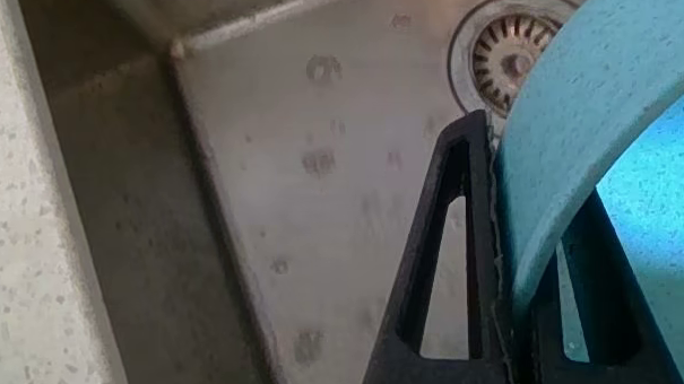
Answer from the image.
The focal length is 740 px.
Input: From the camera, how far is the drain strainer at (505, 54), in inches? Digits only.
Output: 19.5
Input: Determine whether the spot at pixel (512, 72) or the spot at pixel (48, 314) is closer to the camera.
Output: spot at pixel (48, 314)
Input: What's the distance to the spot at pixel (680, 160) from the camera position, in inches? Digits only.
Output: 5.7
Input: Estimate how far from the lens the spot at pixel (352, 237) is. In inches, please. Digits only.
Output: 19.1
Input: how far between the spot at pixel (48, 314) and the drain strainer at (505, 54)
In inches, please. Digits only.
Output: 13.5
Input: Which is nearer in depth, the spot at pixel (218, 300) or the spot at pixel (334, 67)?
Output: spot at pixel (218, 300)
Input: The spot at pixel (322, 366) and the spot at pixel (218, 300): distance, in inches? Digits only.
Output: 3.7
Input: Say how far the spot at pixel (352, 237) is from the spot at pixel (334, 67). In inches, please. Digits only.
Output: 4.5
